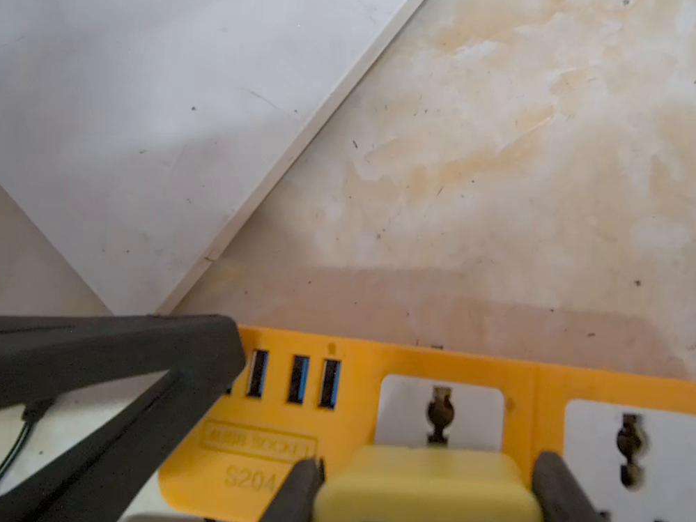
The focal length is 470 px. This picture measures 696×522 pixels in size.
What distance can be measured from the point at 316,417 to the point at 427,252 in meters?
0.064

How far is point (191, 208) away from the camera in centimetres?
18.0

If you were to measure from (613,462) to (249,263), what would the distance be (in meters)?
0.134

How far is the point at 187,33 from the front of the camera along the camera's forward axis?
0.635ft

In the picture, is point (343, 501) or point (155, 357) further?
point (155, 357)

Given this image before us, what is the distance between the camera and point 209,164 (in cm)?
18.1

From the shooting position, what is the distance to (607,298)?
14.7 cm

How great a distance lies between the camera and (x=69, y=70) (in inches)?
8.15

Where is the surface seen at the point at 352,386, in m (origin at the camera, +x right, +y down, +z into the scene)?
(0.002, 0.033, 0.136)

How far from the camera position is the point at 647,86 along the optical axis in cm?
15.3

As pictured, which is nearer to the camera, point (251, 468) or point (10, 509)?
point (10, 509)

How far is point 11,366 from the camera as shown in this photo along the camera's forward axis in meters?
0.103

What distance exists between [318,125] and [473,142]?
58 millimetres

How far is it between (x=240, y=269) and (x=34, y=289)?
3.34 inches

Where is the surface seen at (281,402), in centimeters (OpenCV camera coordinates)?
(-1.8, 3.7, 14.1)

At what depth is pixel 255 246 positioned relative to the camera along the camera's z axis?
0.606 ft

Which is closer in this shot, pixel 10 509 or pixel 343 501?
pixel 343 501
